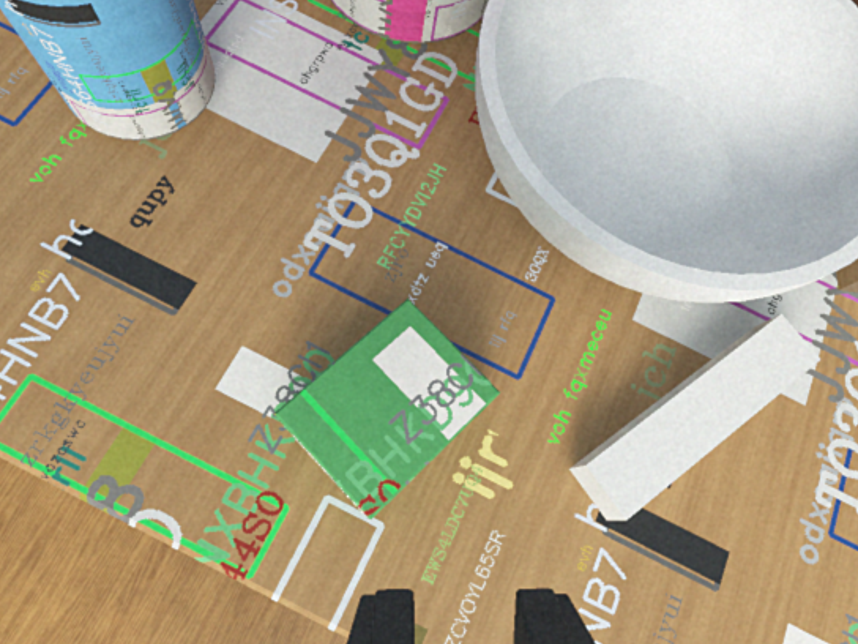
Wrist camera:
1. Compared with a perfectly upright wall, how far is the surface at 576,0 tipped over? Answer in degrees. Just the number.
32
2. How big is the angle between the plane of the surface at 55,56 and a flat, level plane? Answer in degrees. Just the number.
90
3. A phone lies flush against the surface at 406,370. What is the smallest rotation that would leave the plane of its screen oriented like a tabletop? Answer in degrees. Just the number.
0
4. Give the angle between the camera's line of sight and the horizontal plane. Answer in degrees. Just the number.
69
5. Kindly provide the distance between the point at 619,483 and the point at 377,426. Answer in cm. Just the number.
8
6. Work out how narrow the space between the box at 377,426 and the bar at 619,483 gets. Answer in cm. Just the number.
3
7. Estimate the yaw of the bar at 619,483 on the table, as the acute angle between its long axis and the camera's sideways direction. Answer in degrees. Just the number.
35
